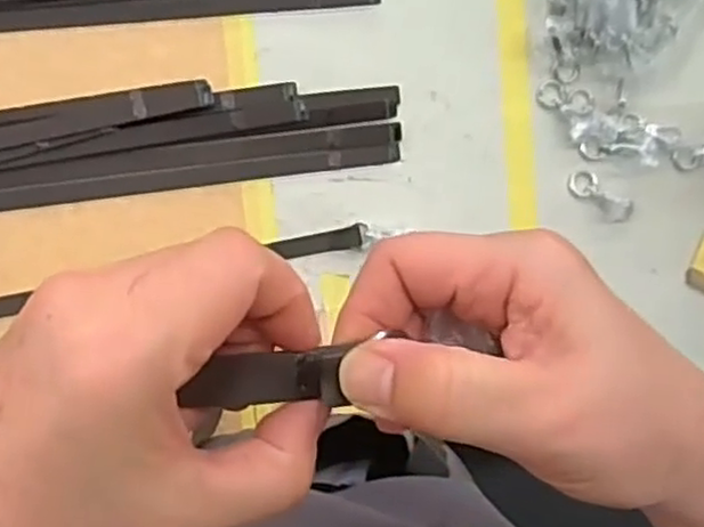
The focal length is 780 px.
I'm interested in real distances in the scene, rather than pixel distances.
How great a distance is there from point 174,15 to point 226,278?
18.17 inches

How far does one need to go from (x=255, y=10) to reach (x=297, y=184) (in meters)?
0.14

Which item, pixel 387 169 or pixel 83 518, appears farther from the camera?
pixel 387 169

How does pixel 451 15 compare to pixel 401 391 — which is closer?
pixel 401 391

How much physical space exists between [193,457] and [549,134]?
1.708 feet

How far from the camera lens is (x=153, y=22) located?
23.33 inches

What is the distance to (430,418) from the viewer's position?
200 millimetres

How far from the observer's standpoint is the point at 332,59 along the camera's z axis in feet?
2.05

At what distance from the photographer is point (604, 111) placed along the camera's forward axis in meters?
0.66

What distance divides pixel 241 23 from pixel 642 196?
357 millimetres

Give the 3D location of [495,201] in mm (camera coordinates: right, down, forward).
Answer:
(117, -51, 647)

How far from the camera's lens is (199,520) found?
0.20 meters

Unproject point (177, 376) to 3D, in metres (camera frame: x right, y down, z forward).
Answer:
(-0.043, 0.028, 0.189)

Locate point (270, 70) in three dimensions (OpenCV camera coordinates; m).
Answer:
(-0.065, -0.152, 0.616)

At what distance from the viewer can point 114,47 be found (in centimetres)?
58.3

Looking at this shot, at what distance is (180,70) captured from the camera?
59.6cm

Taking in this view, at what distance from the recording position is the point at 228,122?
1.961 ft

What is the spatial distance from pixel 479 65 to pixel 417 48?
0.176ft

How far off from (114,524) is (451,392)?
0.301ft

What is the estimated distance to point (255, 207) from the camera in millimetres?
608
